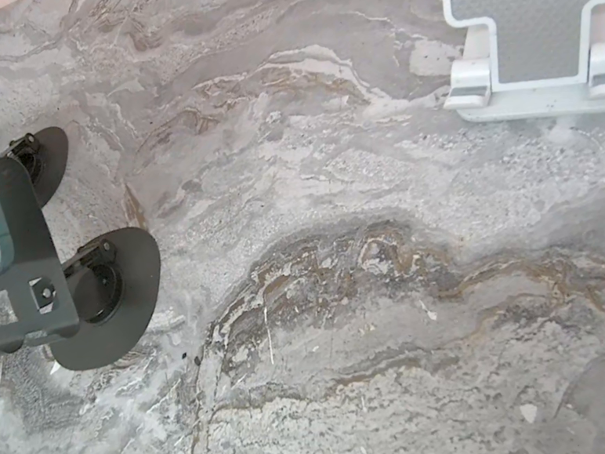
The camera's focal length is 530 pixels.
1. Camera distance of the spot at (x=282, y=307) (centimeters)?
~24.3 cm
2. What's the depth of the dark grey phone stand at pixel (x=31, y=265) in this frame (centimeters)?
~22.8 cm
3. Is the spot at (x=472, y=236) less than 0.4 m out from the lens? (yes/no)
yes
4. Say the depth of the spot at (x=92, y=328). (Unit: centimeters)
~28.3 cm
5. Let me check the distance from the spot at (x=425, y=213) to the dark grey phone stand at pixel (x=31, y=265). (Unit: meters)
~0.178 m
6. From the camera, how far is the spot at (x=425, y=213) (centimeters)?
~23.7 cm
